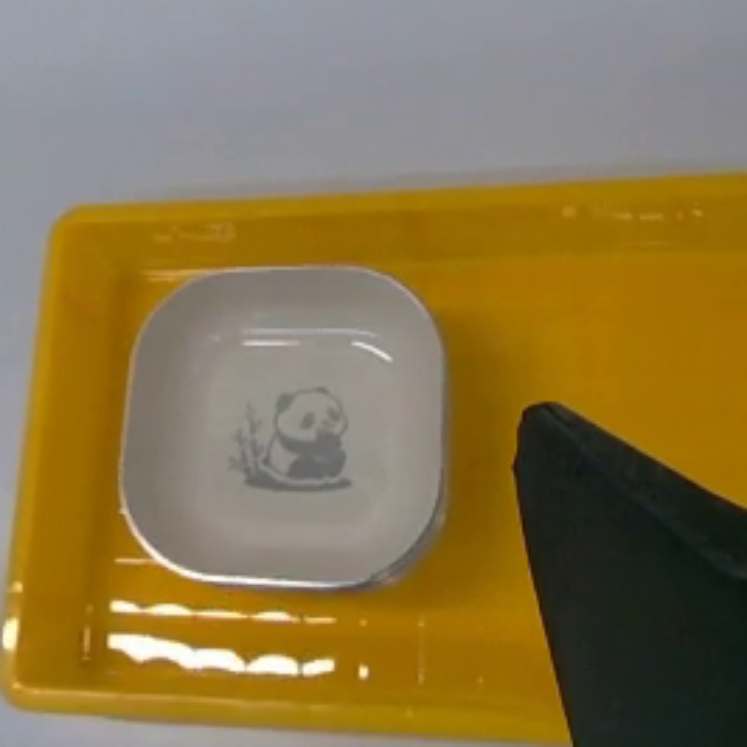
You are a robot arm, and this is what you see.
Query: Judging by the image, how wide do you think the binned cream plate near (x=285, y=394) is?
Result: 15 cm
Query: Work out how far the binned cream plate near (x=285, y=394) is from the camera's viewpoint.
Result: 54 cm
